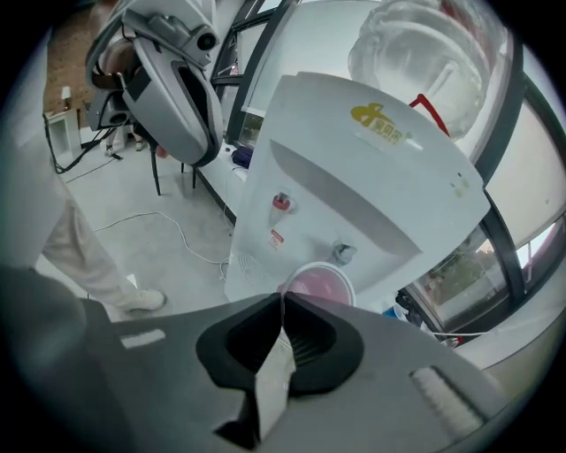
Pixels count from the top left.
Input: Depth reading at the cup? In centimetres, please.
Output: 11.7 cm
